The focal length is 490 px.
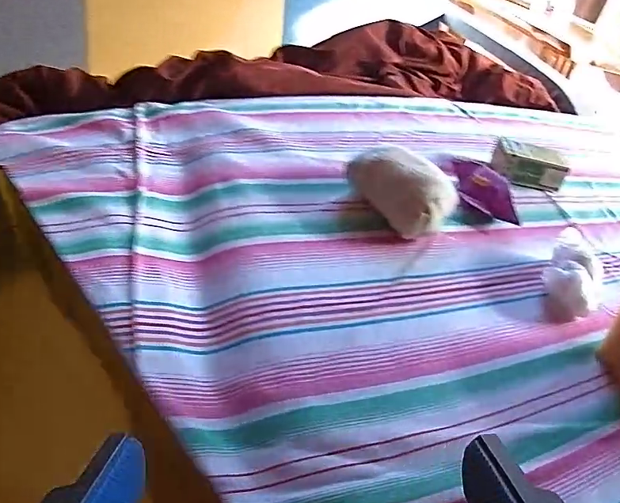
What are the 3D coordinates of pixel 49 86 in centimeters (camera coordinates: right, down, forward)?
(-29.4, -19.6, 47.7)

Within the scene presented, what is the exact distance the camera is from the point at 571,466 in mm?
213

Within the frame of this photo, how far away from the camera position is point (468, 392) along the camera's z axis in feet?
0.798

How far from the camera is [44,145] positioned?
1.205 ft

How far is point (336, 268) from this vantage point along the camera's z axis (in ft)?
0.990

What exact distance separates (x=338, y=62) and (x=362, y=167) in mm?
345

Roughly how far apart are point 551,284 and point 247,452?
0.227 meters

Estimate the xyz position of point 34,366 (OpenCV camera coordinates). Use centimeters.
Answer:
(-14.5, 5.7, 22.1)

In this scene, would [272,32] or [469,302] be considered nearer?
[469,302]

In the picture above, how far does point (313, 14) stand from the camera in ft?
3.049

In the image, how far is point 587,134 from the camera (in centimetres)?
56.6

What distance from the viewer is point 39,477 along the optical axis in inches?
7.07

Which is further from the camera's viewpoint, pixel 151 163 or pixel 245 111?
pixel 245 111

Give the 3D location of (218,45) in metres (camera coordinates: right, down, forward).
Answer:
(-0.180, -0.417, 0.904)

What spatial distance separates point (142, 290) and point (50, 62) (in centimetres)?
78.6

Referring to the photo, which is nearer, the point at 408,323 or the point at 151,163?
the point at 408,323

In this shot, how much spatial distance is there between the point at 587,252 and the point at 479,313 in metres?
0.097

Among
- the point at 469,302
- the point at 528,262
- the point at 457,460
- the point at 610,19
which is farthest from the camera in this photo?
the point at 610,19

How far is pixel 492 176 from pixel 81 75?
1.482 ft

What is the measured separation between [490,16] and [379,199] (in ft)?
3.574

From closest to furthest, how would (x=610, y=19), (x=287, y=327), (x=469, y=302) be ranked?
(x=287, y=327) → (x=469, y=302) → (x=610, y=19)

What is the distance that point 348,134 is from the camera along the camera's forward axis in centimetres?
43.5

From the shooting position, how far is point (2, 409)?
0.201m
